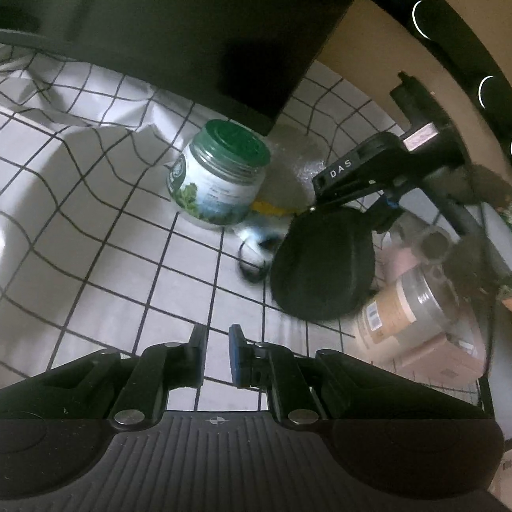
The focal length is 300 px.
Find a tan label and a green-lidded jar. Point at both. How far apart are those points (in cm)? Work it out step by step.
Tan label: pixel (405, 309), depth ≈ 23.0 cm
Green-lidded jar: pixel (218, 177), depth ≈ 22.8 cm
Offset across the image ≈ 20.4 cm
Depth offset = 23.0 - 22.8 = 0.2 cm
Straight-line distance = √(offset across the image² + depth offset²) = √(20.4² + 0.2²) = 20.4 cm
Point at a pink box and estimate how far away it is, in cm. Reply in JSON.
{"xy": [444, 358], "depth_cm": 28.3}
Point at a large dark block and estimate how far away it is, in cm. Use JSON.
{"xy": [176, 47], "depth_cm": 20.7}
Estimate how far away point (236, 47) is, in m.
0.204
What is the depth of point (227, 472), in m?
0.043
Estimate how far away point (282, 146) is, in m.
0.305
